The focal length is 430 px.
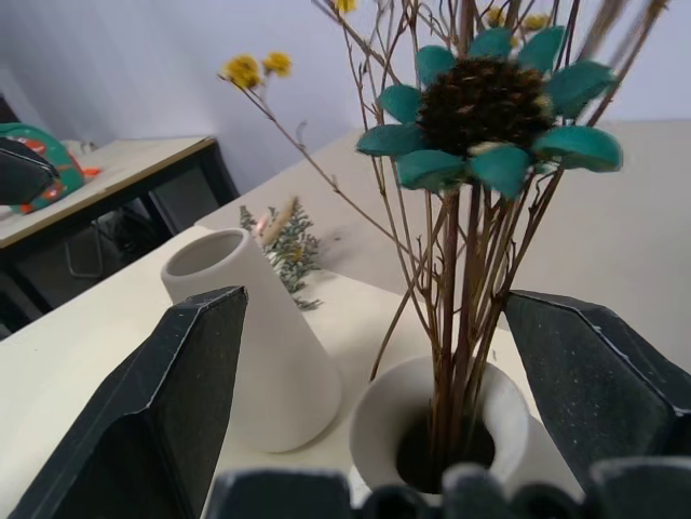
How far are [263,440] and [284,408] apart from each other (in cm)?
3.3

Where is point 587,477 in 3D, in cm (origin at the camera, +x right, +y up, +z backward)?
(4.2, -3.7, -7.1)

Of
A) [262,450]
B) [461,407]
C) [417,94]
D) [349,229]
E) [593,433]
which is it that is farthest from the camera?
[349,229]

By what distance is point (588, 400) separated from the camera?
0.237 feet

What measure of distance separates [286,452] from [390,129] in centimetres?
25.3

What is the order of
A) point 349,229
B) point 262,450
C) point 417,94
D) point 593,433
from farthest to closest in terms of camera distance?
1. point 349,229
2. point 262,450
3. point 417,94
4. point 593,433

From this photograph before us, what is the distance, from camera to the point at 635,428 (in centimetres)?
6.3

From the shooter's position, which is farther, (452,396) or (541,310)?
(452,396)

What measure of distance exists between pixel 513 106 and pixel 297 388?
0.743ft

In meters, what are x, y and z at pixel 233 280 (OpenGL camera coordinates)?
(-0.059, -0.013, -0.237)

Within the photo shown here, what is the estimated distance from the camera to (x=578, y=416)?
2.95 inches

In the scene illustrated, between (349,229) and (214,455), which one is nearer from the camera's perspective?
(214,455)

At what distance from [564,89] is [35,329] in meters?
0.698

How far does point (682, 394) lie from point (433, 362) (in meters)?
0.083

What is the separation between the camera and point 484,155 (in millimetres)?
82

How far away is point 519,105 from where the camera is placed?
8.3cm

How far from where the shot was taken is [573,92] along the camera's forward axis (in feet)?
0.266

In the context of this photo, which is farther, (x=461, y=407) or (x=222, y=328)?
(x=461, y=407)

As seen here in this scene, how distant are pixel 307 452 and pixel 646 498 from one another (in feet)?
0.857

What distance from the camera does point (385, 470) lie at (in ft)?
0.449

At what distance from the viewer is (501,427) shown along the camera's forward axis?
12.4 cm

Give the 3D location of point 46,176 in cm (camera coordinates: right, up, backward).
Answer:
(-12.0, 3.3, -17.3)

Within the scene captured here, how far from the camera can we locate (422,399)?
0.481 ft
